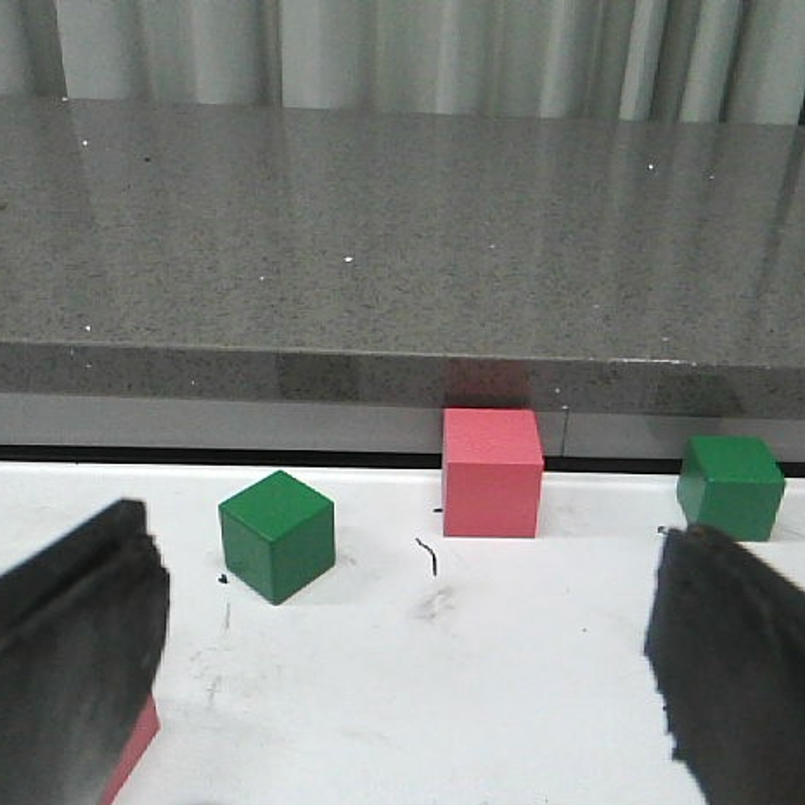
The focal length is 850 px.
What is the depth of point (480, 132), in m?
1.013
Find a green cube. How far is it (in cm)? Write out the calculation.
Pixel: (276, 523)
Opposite edges: (229, 567), (329, 500)
Size in pixels = √((329 − 229)² + (567 − 500)²) = 120 px
Actual size ≈ 7.1 cm
Depth = focal length × actual size ÷ size in pixels = 850 × 7.1 ÷ 120 = 50.3 cm
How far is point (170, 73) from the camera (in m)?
1.094
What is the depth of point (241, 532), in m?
0.476
